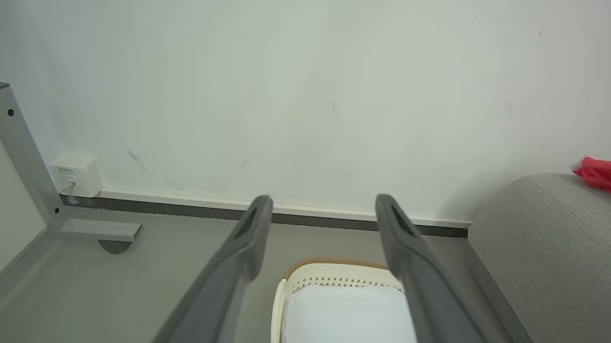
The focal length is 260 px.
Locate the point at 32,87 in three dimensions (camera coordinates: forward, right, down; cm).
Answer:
(56.3, -60.0, -18.7)

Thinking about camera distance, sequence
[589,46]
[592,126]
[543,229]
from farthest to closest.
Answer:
[592,126]
[589,46]
[543,229]

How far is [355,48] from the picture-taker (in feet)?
1.76

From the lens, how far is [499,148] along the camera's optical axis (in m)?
0.66

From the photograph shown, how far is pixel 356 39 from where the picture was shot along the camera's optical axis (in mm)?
528

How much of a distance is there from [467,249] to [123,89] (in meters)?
0.94

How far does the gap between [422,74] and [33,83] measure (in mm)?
853

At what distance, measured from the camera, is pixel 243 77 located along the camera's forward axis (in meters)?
0.56

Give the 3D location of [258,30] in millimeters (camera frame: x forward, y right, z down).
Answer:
(520, -93, -280)

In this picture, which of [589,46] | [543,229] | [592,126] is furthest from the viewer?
[592,126]

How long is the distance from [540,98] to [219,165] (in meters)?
0.82

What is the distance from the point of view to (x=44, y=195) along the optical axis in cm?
52.5

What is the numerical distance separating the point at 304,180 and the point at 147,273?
0.43 meters

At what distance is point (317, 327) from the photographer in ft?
1.52

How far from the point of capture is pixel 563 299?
0.40 meters

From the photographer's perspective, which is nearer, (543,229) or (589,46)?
(543,229)

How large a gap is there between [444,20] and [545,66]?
281 mm

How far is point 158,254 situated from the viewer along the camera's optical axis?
2.076 feet

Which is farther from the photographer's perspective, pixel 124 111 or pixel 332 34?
pixel 124 111

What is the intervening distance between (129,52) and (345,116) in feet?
1.56

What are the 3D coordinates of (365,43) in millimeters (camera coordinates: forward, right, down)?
(532, 125, -264)

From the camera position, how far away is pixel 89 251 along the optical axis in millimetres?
614

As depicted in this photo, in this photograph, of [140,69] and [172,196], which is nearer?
[140,69]
